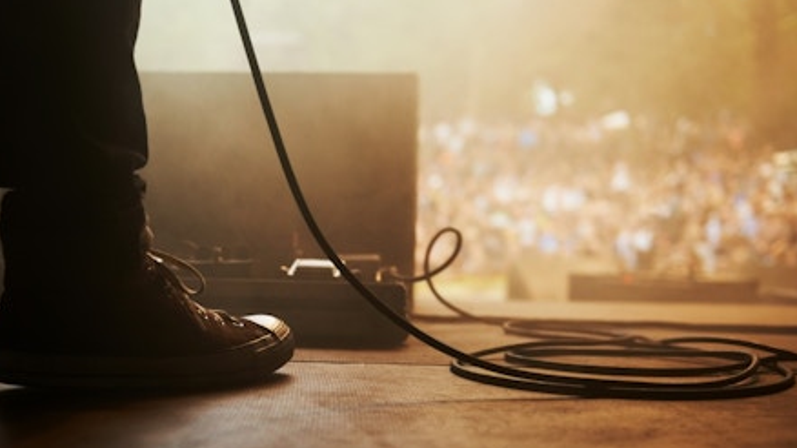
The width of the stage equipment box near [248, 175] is 0.44 m.
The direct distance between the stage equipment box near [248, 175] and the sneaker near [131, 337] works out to 1.29 m.
